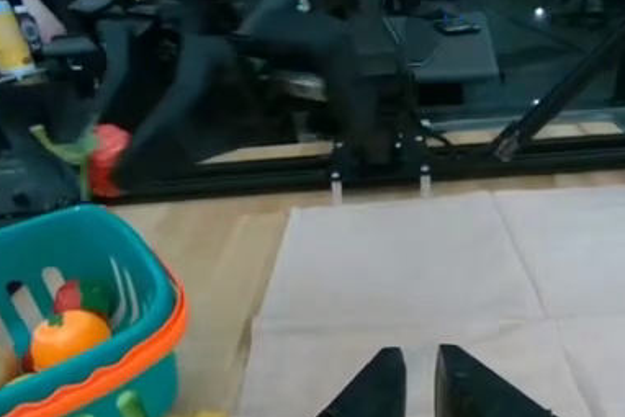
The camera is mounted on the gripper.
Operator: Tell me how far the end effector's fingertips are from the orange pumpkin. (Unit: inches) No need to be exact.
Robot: approximately 13 in
